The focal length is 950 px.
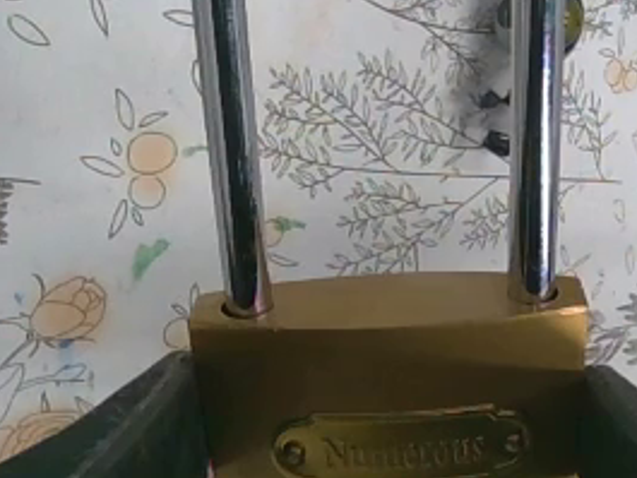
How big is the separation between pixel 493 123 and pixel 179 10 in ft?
0.329

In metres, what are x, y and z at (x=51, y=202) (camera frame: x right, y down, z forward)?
(-0.062, -0.008, 0.228)

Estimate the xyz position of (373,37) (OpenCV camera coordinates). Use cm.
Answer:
(1.6, -5.6, 26.3)

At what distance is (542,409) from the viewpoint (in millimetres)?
135

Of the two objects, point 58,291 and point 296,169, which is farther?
point 296,169

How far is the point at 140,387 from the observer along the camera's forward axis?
13.0 cm

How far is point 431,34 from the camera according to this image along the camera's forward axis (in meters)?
0.273

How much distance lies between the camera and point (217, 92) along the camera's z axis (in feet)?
0.407

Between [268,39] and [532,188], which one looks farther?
[268,39]

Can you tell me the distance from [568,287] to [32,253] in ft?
0.455

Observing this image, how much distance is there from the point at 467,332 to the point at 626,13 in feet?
0.729

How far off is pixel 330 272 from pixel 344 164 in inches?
1.29

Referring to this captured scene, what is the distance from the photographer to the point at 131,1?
0.732 feet

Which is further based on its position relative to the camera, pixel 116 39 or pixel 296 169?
pixel 296 169

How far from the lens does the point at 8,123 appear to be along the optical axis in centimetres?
21.7

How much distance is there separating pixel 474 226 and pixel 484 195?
0.011 meters

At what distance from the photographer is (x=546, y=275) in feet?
0.430

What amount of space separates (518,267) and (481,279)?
1.2 centimetres

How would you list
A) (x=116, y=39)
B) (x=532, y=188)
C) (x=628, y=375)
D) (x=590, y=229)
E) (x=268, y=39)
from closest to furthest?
(x=532, y=188) → (x=116, y=39) → (x=268, y=39) → (x=590, y=229) → (x=628, y=375)

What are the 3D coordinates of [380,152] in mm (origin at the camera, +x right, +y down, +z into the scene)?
(19, -25, 276)

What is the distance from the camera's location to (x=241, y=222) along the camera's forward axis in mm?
131

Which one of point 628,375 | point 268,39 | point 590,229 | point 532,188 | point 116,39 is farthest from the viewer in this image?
point 628,375

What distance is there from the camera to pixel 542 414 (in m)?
0.135
